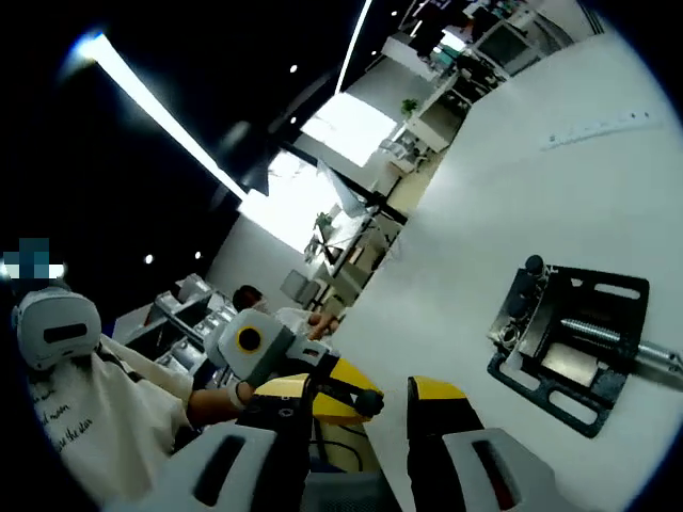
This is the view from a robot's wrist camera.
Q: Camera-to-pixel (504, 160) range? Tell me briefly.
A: Roughly 14.2 inches from the viewpoint.
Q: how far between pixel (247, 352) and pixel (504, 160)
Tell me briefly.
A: About 21.8 inches, straight-line.
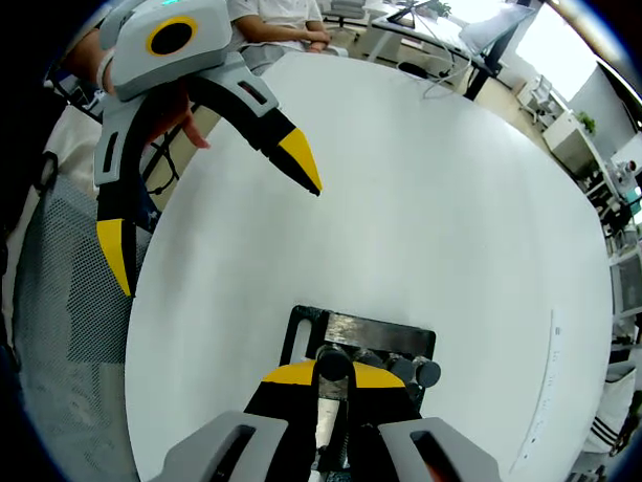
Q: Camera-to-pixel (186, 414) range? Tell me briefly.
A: Roughly 5.4 inches from the viewpoint.
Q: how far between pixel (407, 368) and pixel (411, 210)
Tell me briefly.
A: About 6.5 inches, straight-line.
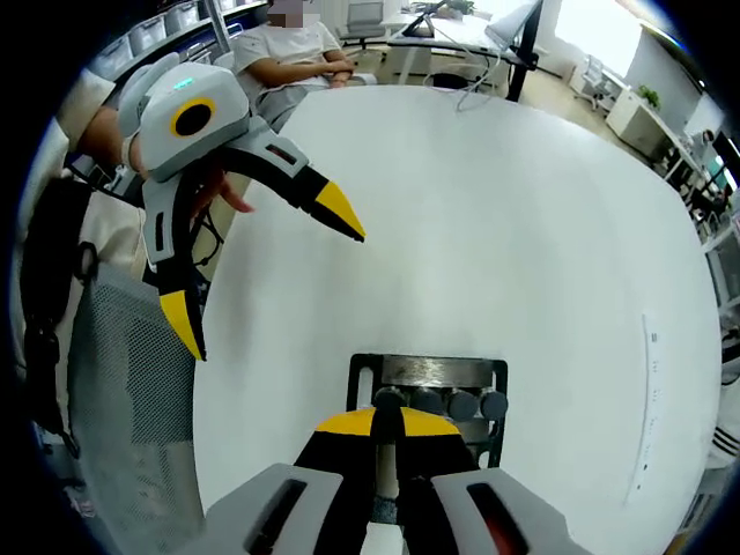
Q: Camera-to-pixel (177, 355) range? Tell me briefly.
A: Roughly 8.1 inches from the viewpoint.
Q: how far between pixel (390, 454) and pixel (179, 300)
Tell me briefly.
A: About 6.9 inches, straight-line.
